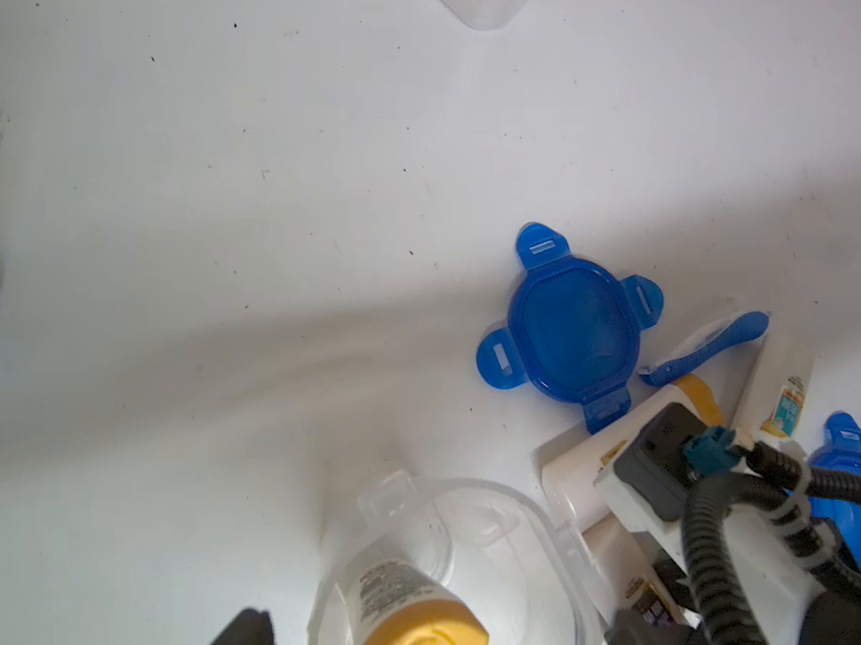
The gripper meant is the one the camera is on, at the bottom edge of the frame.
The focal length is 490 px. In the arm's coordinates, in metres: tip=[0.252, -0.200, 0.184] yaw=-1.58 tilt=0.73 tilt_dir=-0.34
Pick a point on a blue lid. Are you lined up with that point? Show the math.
Blue lid: pixel (567, 342)
Spot straight below the gripper: (349, 532)
Error right in the picture ≈ 0.125 m
Error up in the picture ≈ 0.100 m
Picture right, in the arm's axes = (cos(yaw), sin(yaw)) = (cos(-1.58), sin(-1.58)) = (-0.009, -1.000)
Picture up, in the arm's axes = (-sin(yaw), cos(yaw)) = (1.000, -0.009)
Move = error right × picture right + error up × picture up = 0.125 × (-0.009, -1.000) + 0.100 × (1.000, -0.009) = (0.099, -0.126) m
Goal = tip + move = (0.252, -0.200) + (0.099, -0.126) = (0.351, -0.326) m
Length of the move = √(0.099² + (-0.126)²) = 0.160 m
Lined up (within 0.02 m)? 0.160 ≥ 0.02, so no
